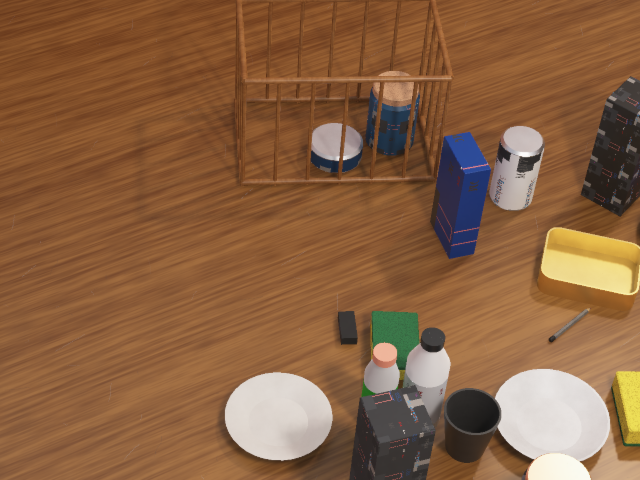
### Estimate how far the pencil near (568, 325) lies from the surface at (385, 386) in the physical scene. (Unit: meters)
~0.35 meters

### What's the length of the vector from the bottle near (429, 371) to the surface at (632, 398)? (Unit: meters)
~0.30 meters

### Range to the surface at (206, 244)? (Unit: meters)
~2.04 meters

